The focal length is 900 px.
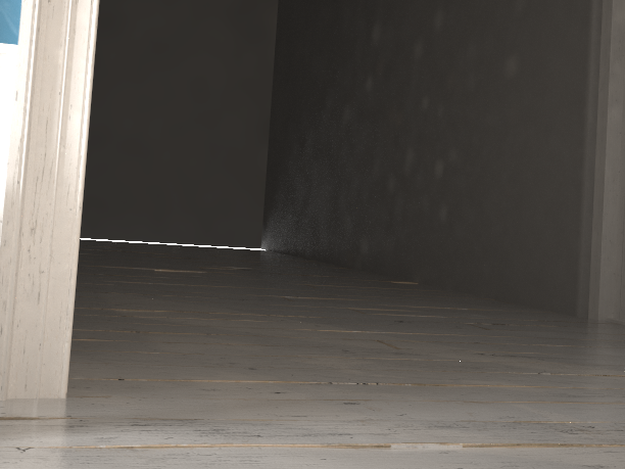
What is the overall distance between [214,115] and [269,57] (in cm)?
72

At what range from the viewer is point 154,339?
2285 mm

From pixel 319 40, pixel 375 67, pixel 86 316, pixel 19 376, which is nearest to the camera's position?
pixel 19 376

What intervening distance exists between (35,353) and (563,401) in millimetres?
1065

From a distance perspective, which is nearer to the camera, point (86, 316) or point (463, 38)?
point (86, 316)

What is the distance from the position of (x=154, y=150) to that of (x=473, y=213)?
146 inches

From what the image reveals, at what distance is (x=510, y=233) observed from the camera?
430 centimetres

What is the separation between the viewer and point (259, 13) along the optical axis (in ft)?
25.8

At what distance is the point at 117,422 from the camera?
141 centimetres

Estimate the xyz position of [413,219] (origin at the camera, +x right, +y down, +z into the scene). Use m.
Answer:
(0.57, -0.09, 5.23)

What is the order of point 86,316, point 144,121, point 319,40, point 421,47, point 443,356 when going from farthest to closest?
point 144,121 → point 319,40 → point 421,47 → point 86,316 → point 443,356

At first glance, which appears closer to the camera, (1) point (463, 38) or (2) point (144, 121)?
(1) point (463, 38)

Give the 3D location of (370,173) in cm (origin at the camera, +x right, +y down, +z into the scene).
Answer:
(37, -40, 583)

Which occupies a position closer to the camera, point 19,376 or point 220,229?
point 19,376

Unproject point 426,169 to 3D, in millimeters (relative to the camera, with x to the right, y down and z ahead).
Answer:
(634, -369, 5108)

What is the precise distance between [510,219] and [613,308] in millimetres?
696

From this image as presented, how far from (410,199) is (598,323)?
1799mm

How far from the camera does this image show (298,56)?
7.28 m

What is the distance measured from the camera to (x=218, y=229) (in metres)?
7.82

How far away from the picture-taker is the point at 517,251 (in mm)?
4243

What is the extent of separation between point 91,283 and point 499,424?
2302 millimetres

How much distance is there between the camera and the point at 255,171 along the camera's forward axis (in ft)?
26.0

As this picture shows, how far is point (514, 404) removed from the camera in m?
1.85
